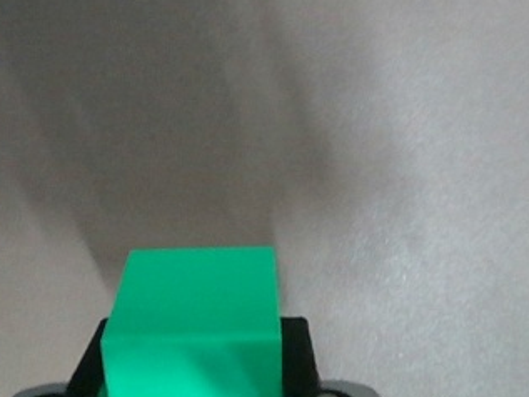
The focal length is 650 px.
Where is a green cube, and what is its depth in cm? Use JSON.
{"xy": [192, 342], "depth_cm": 12.4}
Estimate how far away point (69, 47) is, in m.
0.175
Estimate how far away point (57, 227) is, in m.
0.184
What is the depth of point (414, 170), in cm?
17.5
